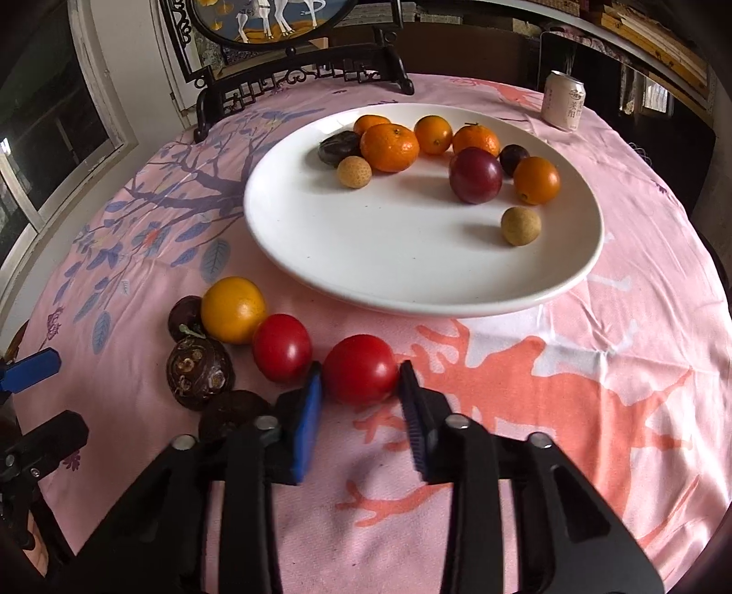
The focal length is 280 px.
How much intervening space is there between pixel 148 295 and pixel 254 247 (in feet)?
0.324

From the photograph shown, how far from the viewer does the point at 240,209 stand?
214mm

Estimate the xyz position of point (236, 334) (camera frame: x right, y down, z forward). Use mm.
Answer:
(-62, 18, 129)

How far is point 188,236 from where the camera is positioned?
20.8 centimetres

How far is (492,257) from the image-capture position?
15.3 cm

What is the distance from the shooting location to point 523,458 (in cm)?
6.3

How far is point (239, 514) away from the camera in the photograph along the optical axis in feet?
0.141

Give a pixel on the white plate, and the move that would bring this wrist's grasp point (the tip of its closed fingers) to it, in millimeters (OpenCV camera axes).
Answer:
(388,256), offset (14, -61, 32)

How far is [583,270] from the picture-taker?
0.104 m

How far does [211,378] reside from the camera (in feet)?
0.383

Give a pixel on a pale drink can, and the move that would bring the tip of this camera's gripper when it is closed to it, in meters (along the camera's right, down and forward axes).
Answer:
(564, 101), offset (0.286, -0.317, 0.116)

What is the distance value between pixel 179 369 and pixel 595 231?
244 millimetres

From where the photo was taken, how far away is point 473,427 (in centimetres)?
7.4

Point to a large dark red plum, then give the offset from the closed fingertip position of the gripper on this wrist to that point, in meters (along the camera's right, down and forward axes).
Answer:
(475, 174), offset (0.072, -0.117, 0.030)

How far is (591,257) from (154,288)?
29.1 centimetres

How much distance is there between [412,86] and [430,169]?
0.290 meters

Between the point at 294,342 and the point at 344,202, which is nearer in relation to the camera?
the point at 294,342

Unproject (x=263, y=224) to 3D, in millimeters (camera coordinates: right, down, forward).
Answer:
(-57, -43, 151)

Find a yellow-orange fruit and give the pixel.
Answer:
(233, 310)

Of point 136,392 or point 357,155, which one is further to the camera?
point 357,155

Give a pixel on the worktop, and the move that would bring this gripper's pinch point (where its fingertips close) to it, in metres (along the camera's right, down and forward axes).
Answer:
(571,411), offset (0.101, 0.019, -0.028)

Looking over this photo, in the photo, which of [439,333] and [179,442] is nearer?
[179,442]

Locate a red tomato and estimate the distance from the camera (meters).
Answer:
(282, 347), 0.117 meters
